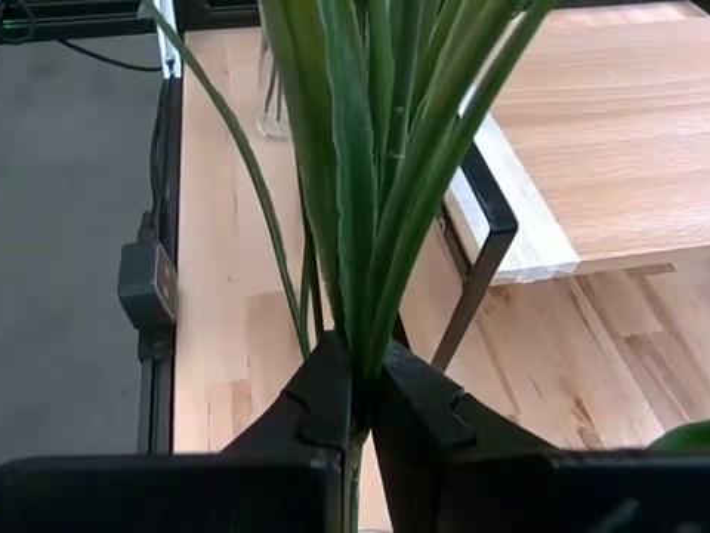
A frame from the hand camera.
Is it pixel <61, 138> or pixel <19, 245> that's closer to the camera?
Pixel <19, 245> is nearer the lens.
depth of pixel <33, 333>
Estimated at 118.3 cm.
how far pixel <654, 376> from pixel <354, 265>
I'd say 34.3 cm.
